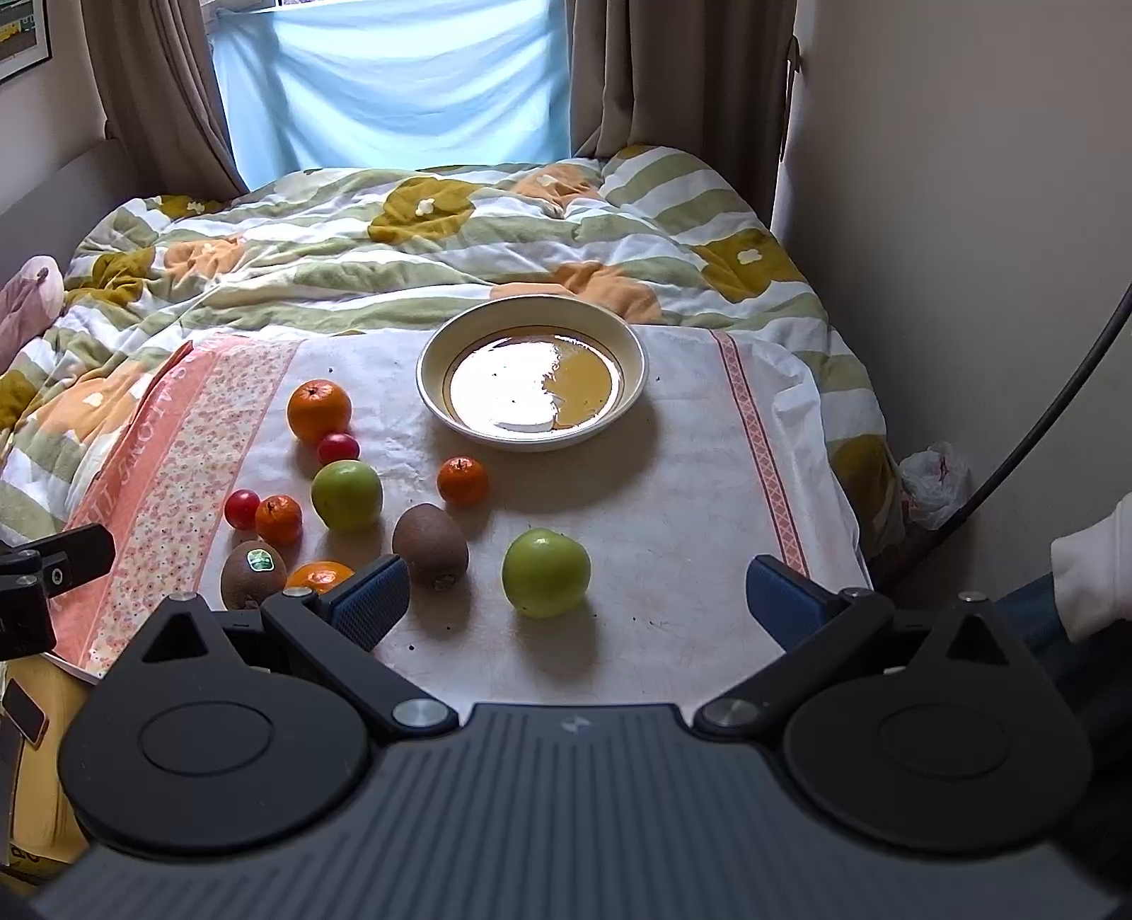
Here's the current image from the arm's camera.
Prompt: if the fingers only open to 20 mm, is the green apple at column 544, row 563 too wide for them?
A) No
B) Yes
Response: B) Yes

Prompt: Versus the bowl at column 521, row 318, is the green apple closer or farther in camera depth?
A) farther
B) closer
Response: B) closer

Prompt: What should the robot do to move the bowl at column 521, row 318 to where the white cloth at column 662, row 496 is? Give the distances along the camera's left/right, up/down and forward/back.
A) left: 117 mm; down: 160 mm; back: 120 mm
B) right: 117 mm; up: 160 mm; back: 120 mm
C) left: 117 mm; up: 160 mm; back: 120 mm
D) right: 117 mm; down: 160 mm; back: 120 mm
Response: D) right: 117 mm; down: 160 mm; back: 120 mm

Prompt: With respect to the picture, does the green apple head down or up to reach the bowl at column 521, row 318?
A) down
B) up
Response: B) up

